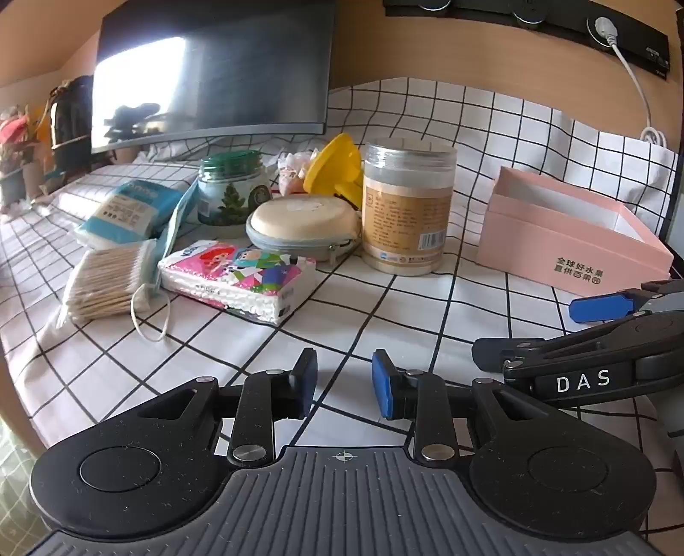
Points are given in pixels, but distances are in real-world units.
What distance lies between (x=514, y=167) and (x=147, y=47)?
74.9 cm

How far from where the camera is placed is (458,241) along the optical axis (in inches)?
12.66

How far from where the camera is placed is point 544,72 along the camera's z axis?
1.110 ft

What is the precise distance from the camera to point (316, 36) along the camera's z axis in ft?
1.11

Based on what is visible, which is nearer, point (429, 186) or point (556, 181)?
point (429, 186)

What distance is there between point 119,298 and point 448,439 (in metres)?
0.23

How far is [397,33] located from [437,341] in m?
0.50

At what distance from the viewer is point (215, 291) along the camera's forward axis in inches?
7.70

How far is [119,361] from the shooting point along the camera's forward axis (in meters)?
0.16

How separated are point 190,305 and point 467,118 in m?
0.46

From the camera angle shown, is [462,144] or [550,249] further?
[462,144]

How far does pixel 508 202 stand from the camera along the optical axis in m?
0.24

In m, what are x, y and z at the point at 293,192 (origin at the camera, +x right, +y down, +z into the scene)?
(-0.068, -0.119, 0.413)

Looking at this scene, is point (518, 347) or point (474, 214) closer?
point (518, 347)

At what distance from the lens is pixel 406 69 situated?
438mm

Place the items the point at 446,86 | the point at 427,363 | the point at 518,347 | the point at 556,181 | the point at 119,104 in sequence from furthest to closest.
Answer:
1. the point at 119,104
2. the point at 446,86
3. the point at 556,181
4. the point at 427,363
5. the point at 518,347

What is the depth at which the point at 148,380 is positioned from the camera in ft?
0.50

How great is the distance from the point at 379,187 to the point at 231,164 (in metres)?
0.15

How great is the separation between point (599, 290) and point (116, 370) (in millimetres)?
384

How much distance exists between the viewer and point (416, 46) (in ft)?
1.34

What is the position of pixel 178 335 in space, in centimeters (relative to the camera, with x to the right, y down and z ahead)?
(-10.6, 3.5, 18.4)

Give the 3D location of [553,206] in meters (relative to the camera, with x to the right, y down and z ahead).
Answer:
(0.292, -0.105, 0.370)

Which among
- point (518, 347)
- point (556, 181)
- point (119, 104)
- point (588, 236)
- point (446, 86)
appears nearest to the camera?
point (518, 347)
